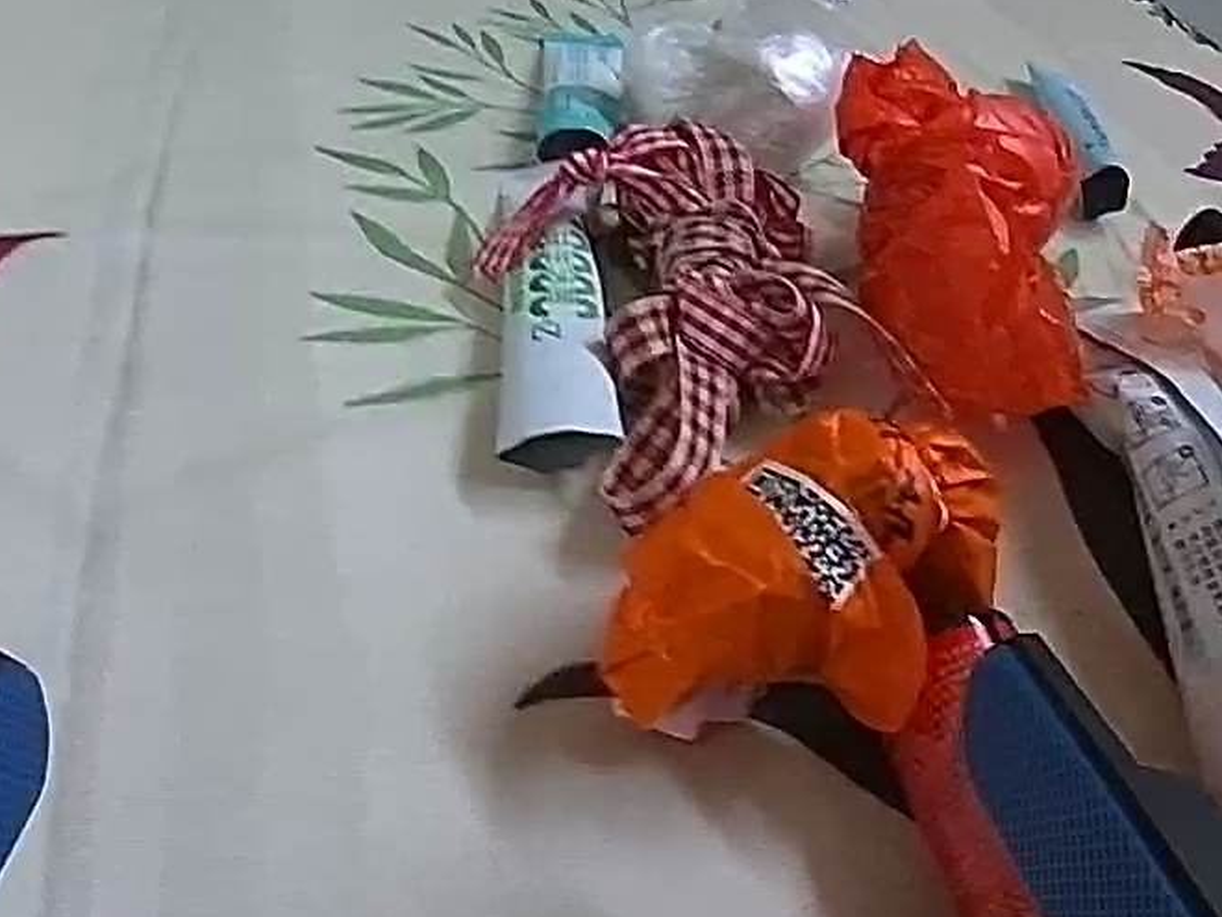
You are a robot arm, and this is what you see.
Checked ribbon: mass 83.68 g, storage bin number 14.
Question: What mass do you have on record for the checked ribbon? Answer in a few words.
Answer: 83.68 g

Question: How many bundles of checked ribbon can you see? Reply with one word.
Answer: One

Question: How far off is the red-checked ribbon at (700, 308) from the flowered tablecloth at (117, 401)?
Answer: ~10.7 centimeters.

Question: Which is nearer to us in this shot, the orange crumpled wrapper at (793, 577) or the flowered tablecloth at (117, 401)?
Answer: The orange crumpled wrapper.

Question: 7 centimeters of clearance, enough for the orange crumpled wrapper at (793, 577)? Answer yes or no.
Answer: Yes.

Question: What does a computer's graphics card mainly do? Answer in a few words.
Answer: Renders images for the display

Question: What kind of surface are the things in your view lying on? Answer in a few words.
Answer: A pale cloth with a leaf pattern

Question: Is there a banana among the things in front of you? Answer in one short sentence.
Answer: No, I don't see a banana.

